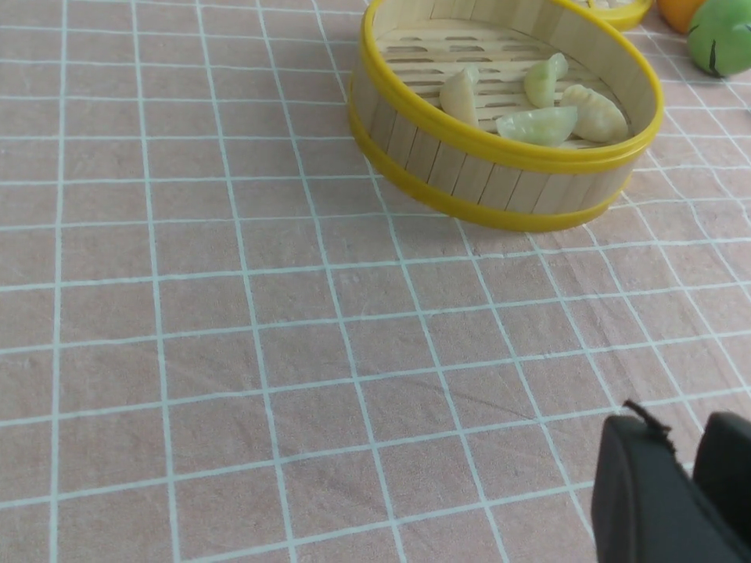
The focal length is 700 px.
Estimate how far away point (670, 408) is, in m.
0.427
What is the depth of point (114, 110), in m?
0.474
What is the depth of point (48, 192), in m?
0.412
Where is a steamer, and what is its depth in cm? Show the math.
Position in the image: (444, 156)
Edge pixels: (349, 115), (662, 115)
Span in pixels = 662 - 349 = 313 px
Actual span ≈ 21.6 cm
Depth = focal length × actual span / span in pixels = 700 × 21.6 / 313 = 48.3 cm
